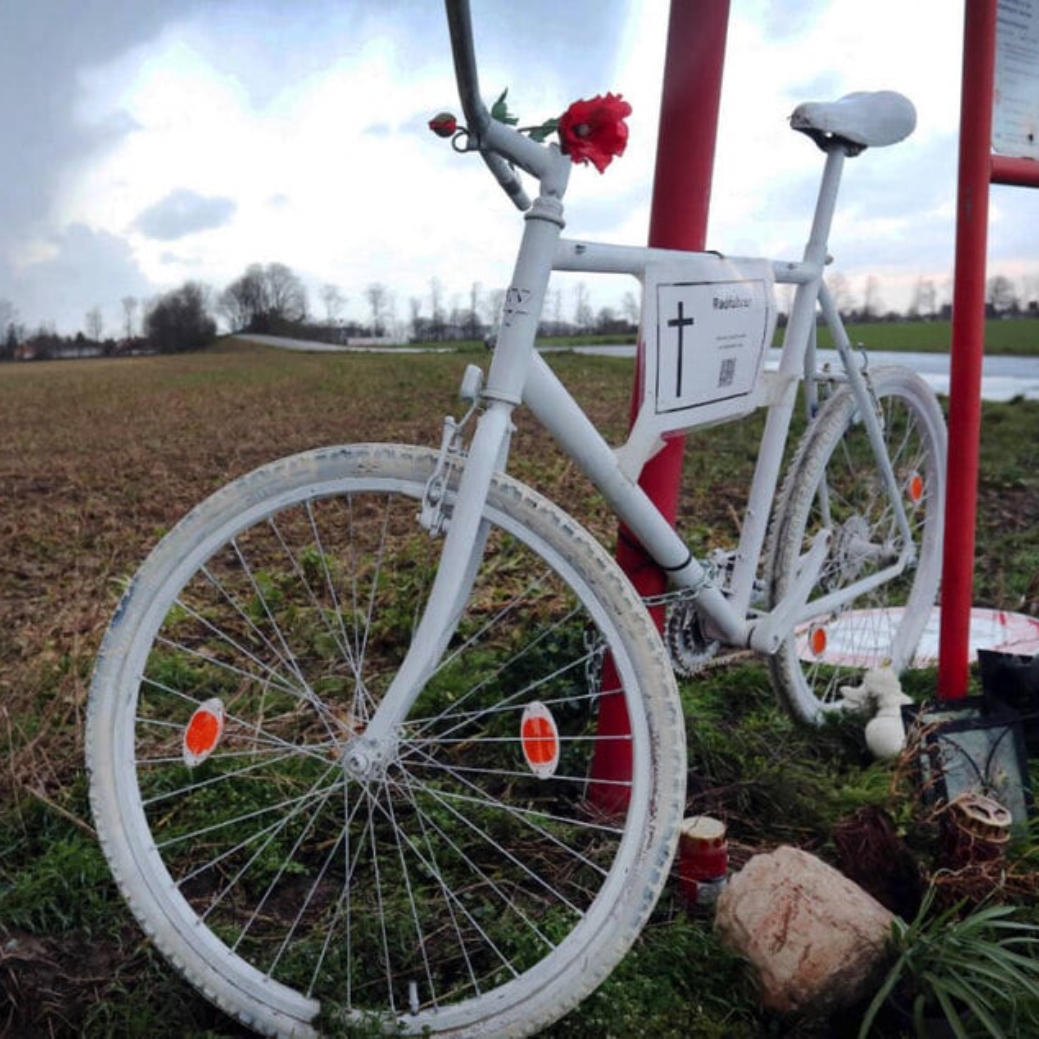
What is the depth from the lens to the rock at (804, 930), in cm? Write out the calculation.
Opposite edges: (730, 877), (866, 990)
Physical span across the view ≈ 27.7 cm
Span in the image = √((866 − 730)² + (990 − 877)²) = 177 px
Focal length ≈ 1070 px
Distance = focal length × physical span / span in the image = 1070 × 27.7 / 177 = 167.5 cm
